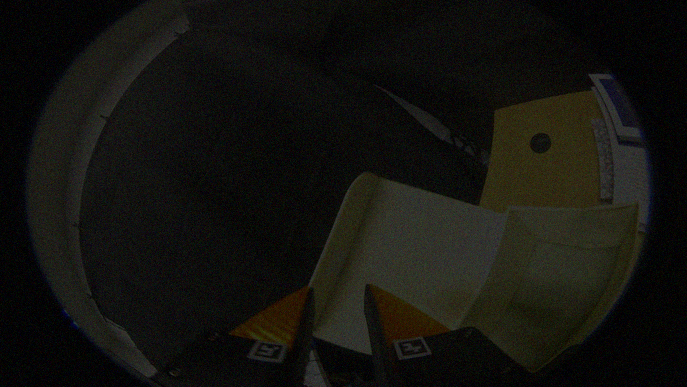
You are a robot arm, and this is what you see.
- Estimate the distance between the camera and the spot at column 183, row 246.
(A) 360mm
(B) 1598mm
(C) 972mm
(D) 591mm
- (D)
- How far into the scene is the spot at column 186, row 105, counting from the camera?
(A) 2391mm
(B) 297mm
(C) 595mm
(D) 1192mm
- (C)
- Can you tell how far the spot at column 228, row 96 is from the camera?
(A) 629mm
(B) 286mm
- (A)
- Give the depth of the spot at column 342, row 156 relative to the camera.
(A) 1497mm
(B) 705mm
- (B)
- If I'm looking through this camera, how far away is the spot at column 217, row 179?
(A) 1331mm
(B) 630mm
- (B)
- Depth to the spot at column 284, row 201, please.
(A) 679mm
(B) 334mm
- (A)
